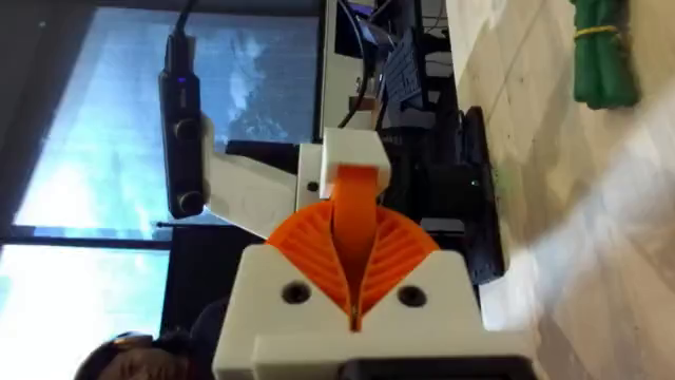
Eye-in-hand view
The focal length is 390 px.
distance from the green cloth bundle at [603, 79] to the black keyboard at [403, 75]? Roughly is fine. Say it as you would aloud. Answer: Sixty-five centimetres.
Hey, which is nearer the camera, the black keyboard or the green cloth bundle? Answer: The green cloth bundle.
